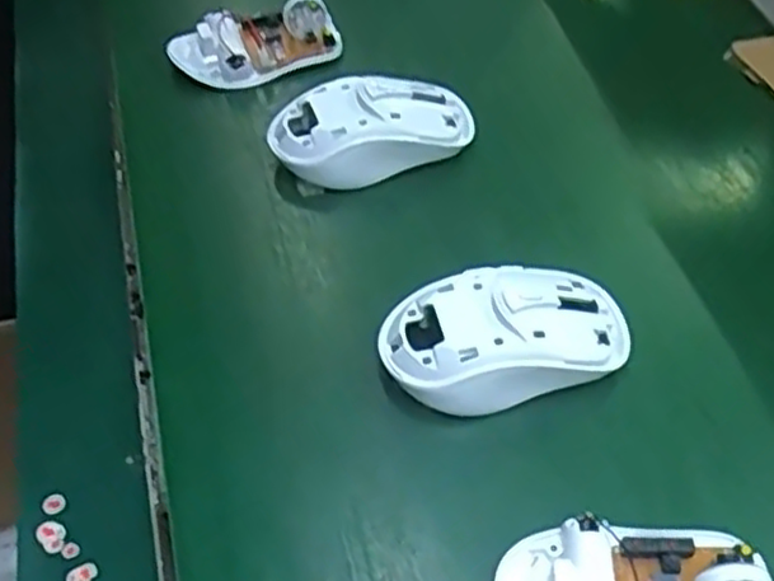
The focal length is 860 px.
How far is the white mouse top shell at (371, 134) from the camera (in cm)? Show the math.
Opposite edges: (276, 158), (457, 95)
Physical size ≈ 10.0 cm
Apparent size = √((457 − 276)² + (158 − 95)²) = 192 px
Depth = focal length × physical size ÷ apparent size = 860 × 10.0 ÷ 192 = 44.8 cm
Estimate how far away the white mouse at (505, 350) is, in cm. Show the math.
Opposite edges: (387, 373), (613, 298)
Physical size ≈ 10.1 cm
Apparent size = √((613 − 387)² + (373 − 298)²) = 238 px
Depth = focal length × physical size ÷ apparent size = 860 × 10.1 ÷ 238 = 36.5 cm
